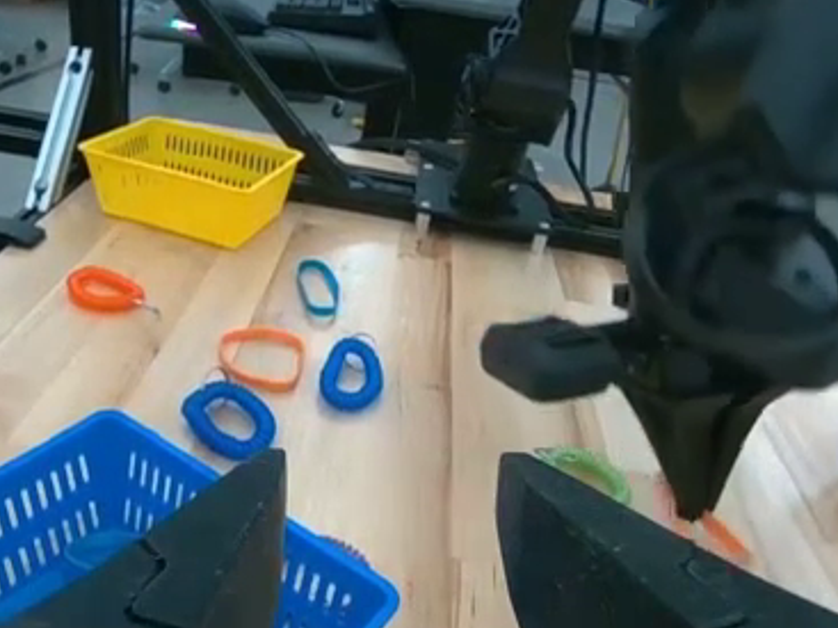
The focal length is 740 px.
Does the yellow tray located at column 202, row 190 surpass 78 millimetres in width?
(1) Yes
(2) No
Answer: (1) Yes
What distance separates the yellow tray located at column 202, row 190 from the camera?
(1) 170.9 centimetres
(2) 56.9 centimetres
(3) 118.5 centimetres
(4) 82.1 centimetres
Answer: (2) 56.9 centimetres
